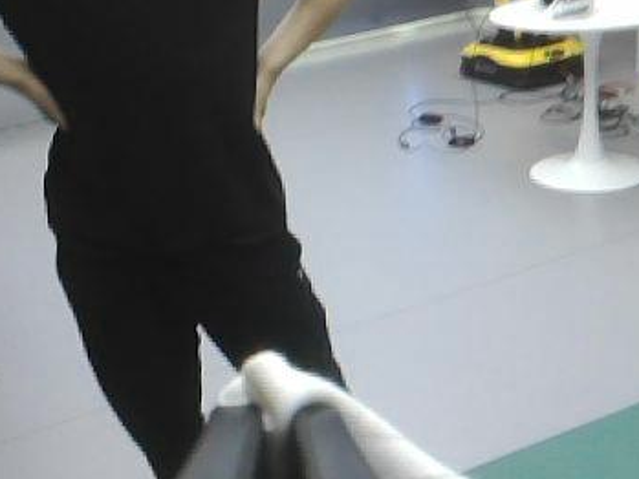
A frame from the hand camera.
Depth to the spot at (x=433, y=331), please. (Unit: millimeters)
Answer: 2843
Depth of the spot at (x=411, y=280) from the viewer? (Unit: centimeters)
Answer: 318
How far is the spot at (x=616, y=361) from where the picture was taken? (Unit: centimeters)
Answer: 260
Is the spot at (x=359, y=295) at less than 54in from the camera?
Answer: no
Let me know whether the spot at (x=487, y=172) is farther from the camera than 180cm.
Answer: yes
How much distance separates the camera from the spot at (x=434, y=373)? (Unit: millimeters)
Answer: 2627
